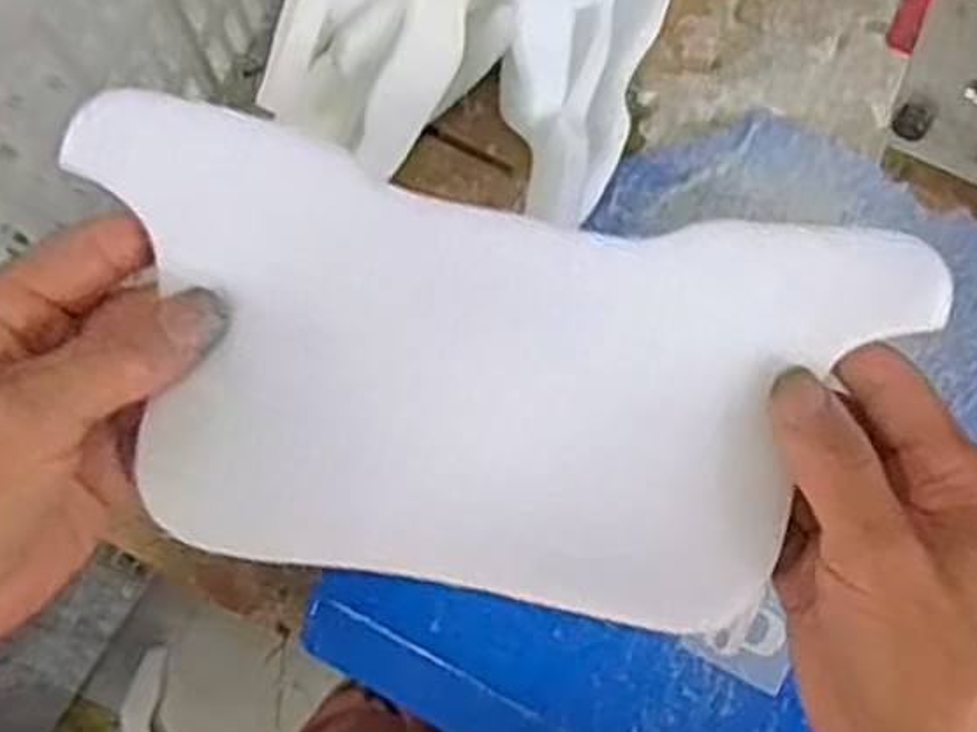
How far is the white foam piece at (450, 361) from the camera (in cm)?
34.5
